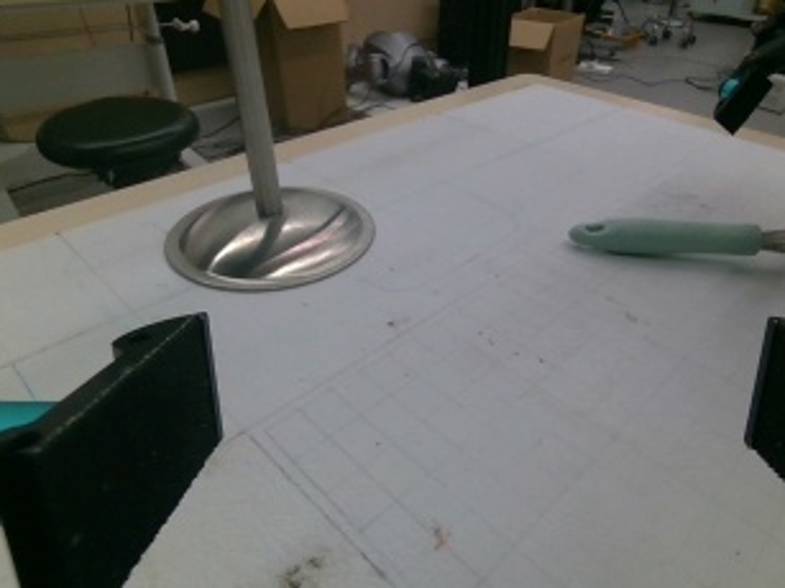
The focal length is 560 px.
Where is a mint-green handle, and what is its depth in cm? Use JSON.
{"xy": [643, 236], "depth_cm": 38.6}
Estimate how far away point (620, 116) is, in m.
0.647
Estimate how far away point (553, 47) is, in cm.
249.1
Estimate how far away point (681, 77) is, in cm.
314.0
